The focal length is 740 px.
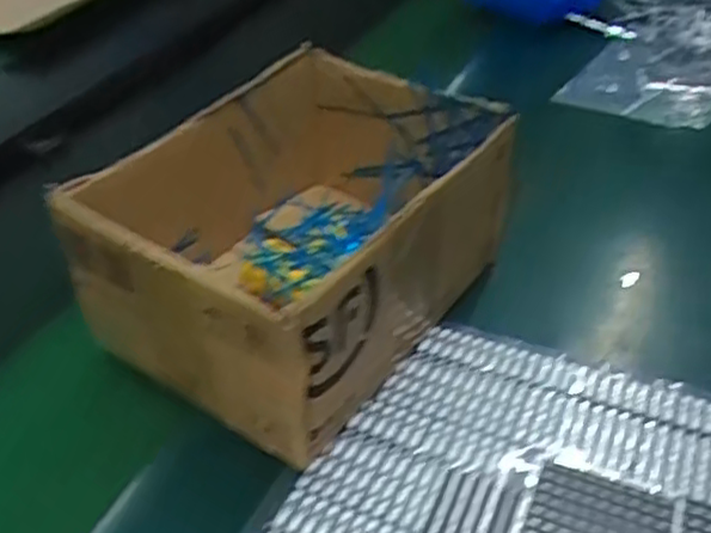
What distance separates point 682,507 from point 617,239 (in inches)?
19.37

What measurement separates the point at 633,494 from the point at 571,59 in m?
0.507

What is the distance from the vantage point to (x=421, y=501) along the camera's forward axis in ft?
1.111

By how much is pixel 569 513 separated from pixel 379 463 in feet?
0.296

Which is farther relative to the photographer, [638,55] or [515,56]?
[515,56]

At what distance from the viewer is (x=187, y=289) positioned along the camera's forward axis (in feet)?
1.040

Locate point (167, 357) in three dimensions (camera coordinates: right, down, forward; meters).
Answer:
(-0.094, 0.046, 0.377)

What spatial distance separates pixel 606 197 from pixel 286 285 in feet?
1.387

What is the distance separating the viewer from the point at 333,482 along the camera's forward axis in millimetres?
349

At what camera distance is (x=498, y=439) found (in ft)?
1.186

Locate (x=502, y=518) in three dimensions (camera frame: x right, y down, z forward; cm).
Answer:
(6.5, 11.2, 32.8)

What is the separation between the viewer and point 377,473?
35.2 centimetres

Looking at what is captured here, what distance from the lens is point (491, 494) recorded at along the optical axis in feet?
1.105

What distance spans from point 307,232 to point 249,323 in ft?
0.477

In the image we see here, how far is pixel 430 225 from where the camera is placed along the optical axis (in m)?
0.353

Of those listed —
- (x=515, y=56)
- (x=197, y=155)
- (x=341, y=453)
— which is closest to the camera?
(x=341, y=453)

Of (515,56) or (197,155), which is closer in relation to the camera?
(197,155)

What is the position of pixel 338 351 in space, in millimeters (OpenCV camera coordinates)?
(-7, 38, 331)

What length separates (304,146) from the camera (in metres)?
0.503

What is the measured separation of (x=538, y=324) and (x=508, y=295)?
0.083m

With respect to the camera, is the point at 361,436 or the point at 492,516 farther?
the point at 361,436

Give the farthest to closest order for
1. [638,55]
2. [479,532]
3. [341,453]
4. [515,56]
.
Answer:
[515,56] → [638,55] → [341,453] → [479,532]

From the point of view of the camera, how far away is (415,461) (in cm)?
35.6
